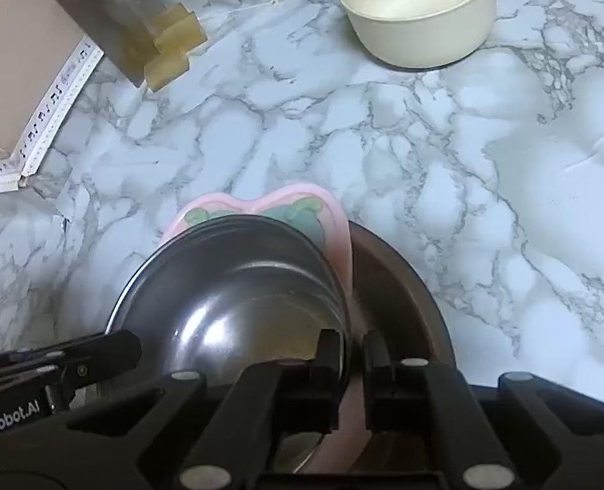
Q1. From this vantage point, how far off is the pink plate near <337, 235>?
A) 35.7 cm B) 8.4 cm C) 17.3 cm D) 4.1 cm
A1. C

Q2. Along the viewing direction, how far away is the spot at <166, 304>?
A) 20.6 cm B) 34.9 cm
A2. A

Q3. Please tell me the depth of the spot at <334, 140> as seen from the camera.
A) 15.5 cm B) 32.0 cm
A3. B

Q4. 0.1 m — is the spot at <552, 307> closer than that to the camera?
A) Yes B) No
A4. B

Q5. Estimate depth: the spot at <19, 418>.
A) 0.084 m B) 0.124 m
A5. B

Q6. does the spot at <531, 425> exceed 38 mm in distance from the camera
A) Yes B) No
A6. A

